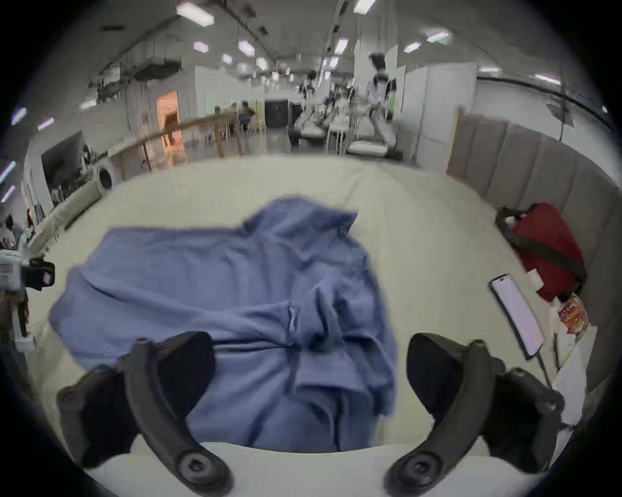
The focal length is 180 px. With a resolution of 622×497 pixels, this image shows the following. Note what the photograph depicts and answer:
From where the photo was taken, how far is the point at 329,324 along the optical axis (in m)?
0.156

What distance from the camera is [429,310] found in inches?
7.57

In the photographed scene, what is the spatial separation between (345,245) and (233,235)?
17.5 centimetres

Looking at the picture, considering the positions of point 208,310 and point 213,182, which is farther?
point 213,182

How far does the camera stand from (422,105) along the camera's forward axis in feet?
6.399

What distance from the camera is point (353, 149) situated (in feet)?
6.359

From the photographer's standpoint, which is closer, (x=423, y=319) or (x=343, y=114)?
(x=423, y=319)

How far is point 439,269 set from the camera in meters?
0.242

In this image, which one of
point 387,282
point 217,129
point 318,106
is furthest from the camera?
point 318,106

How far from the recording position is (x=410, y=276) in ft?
0.768

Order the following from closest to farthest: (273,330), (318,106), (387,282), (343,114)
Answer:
(273,330) → (387,282) → (318,106) → (343,114)

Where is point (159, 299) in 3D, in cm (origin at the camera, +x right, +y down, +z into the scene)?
(-19.6, 6.6, 17.9)

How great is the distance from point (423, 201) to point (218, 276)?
49.8cm

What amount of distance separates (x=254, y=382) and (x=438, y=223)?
0.432 metres

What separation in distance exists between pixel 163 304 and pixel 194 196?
1.189 feet

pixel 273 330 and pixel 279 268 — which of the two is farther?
pixel 279 268

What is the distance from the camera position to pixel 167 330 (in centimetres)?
15.7

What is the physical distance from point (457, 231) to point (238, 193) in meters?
0.533

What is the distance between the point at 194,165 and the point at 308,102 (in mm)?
2933

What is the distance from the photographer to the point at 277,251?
236mm

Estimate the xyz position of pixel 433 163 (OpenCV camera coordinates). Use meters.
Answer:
(1.786, -1.239, 2.099)

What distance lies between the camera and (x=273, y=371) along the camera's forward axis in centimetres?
13.8

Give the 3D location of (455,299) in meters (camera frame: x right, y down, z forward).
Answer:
(0.204, 0.071, 0.200)
